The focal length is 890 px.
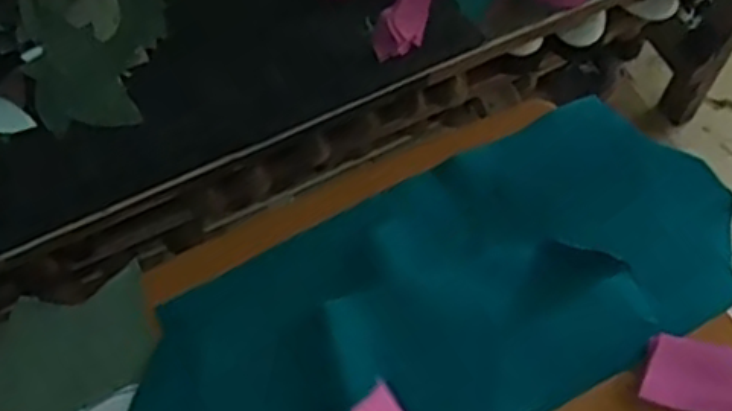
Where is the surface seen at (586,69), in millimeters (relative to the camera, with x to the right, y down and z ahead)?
(406, -251, 1635)

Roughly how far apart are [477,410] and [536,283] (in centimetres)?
11.3

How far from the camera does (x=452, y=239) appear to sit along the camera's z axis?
2.395ft

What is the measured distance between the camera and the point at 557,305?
70.8 centimetres

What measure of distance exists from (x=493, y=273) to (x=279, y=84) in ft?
1.547

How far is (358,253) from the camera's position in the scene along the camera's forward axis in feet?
2.387

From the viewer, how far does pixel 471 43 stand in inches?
37.44

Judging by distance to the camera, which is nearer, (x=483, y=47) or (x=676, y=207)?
(x=676, y=207)

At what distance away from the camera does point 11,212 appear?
889mm

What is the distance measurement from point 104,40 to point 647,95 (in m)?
1.046

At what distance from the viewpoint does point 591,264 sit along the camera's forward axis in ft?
2.366

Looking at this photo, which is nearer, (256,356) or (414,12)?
(256,356)

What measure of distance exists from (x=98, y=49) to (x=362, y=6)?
29.9cm

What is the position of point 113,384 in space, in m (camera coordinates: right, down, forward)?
(-0.199, 0.141, 0.711)

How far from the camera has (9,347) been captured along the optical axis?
0.711 meters

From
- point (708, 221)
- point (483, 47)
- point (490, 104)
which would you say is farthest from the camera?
point (490, 104)

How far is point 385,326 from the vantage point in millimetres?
695

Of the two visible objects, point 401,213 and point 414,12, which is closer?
point 401,213

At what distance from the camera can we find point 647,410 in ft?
2.189

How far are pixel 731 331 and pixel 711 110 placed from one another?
38.75 inches

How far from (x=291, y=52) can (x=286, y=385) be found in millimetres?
504

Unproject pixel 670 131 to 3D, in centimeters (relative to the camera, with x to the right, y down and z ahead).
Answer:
(55.1, -13.4, 160.9)

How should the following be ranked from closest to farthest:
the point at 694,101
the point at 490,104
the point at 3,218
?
the point at 3,218 → the point at 490,104 → the point at 694,101
